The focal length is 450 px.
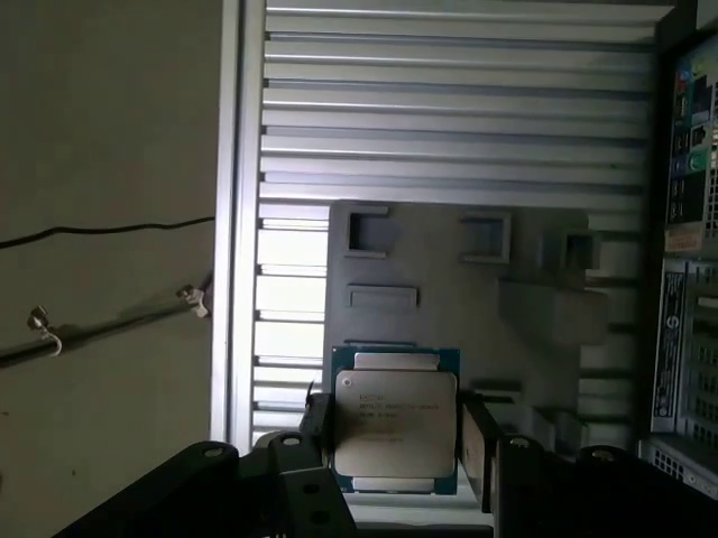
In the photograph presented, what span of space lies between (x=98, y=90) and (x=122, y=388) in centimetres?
81.9

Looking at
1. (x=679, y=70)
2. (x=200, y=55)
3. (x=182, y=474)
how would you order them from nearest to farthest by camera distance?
(x=182, y=474)
(x=679, y=70)
(x=200, y=55)

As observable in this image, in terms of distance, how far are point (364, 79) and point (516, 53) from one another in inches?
5.13

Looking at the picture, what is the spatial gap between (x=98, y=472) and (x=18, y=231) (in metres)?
0.708

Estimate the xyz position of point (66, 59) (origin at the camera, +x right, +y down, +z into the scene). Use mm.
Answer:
(-794, -581, 1187)

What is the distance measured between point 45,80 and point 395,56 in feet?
4.096

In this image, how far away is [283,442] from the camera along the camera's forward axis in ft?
0.398

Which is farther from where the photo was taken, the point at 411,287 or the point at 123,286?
the point at 123,286

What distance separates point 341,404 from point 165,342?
3.917 feet

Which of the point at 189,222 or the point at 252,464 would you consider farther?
the point at 189,222

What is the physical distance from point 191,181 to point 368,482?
1.178m

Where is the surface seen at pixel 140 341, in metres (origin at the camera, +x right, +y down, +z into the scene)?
(-0.605, 0.184, 1.217)

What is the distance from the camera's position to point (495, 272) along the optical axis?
37.1 cm

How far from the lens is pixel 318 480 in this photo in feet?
0.321

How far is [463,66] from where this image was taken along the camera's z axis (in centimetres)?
37.2

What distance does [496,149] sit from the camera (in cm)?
37.4

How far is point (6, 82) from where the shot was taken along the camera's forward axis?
3.898 ft

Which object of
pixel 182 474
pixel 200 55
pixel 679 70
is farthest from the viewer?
pixel 200 55

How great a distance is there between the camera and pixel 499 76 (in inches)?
14.63

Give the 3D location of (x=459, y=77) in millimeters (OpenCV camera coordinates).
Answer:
(84, -166, 372)

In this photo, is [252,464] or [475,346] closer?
[252,464]

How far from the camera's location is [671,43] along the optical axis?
1.103 ft

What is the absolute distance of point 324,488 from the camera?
0.095 m
